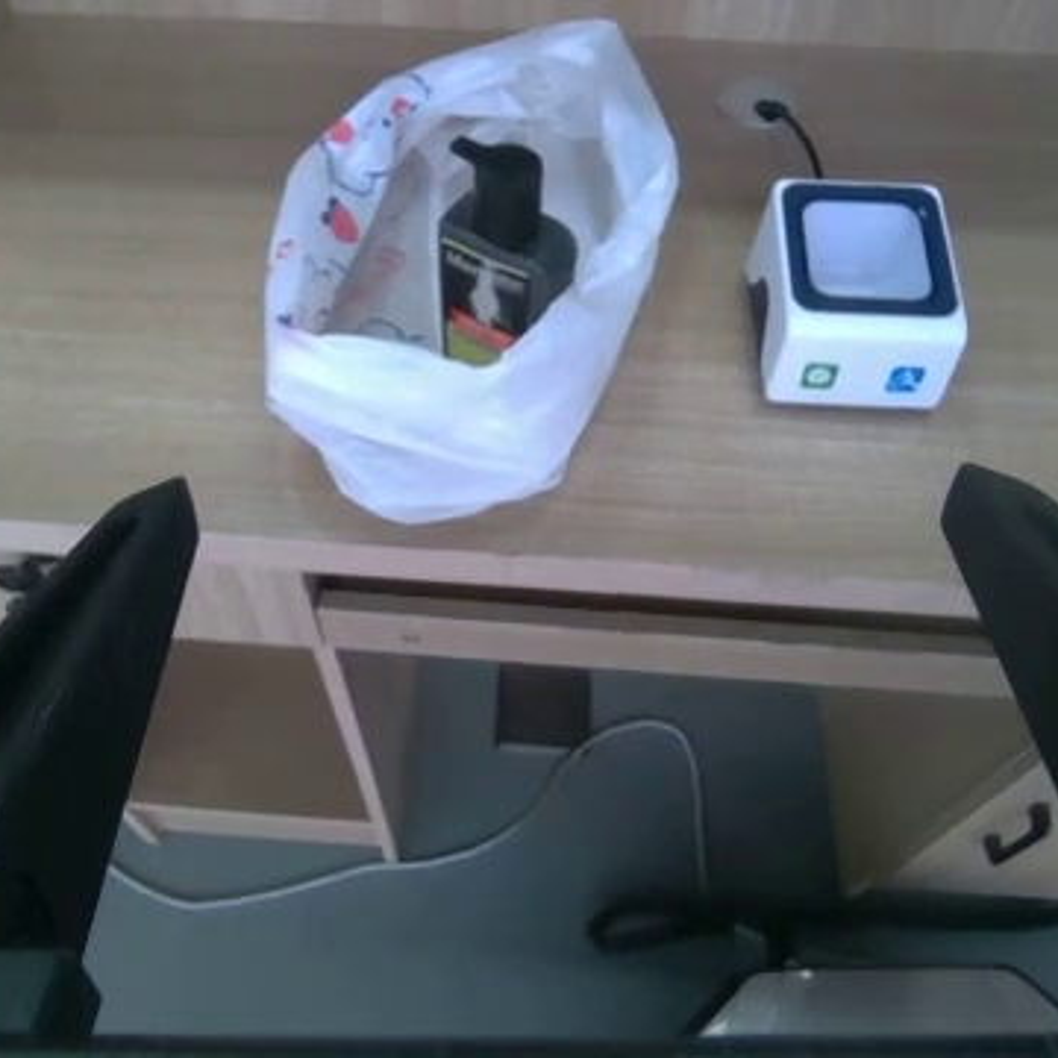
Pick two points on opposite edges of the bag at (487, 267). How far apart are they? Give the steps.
Real size: about 19.2 cm
Edge pixels: (279, 206), (637, 311)
Apparent size = sqrt((637 - 279)^2 + (311 - 206)^2) = 373 px
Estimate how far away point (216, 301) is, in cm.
57.6
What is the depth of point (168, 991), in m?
1.026
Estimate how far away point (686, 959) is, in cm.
103.6
